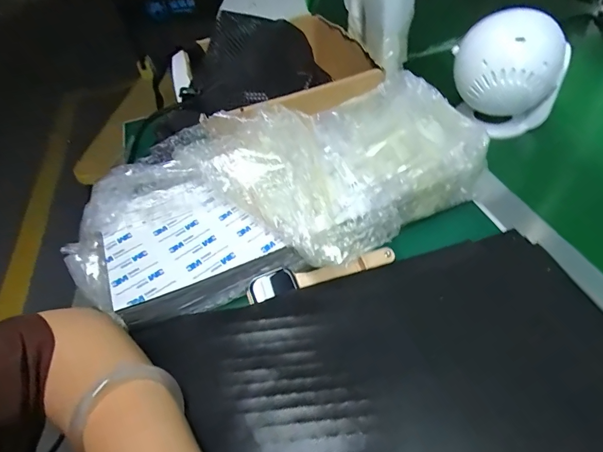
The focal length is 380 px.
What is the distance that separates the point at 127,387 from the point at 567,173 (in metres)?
0.966

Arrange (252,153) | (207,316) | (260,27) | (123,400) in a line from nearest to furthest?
(123,400) → (207,316) → (252,153) → (260,27)

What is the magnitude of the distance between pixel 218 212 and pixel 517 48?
33.7cm

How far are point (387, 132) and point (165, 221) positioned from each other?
223mm

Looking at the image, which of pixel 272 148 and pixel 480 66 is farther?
pixel 480 66

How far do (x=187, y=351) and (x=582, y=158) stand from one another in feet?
2.981

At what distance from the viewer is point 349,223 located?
32.0 centimetres

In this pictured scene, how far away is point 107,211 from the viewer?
1.118ft

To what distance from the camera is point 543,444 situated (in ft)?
0.764

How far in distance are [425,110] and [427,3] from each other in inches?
52.62

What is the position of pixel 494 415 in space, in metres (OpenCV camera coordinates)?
(0.124, 0.122, 0.247)

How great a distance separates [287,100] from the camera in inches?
15.03

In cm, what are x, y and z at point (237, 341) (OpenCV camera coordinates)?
(-5.2, 9.2, 30.9)

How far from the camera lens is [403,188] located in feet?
1.051

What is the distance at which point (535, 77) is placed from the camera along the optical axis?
0.391 metres

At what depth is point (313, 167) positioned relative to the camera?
353mm

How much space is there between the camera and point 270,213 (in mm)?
323

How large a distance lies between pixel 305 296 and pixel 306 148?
0.137 m

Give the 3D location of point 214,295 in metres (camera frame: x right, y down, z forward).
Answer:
(-0.073, 0.058, 0.321)

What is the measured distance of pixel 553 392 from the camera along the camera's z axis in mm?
255

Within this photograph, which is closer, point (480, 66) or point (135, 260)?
point (135, 260)

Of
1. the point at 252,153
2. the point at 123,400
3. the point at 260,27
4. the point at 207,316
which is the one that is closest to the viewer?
the point at 123,400
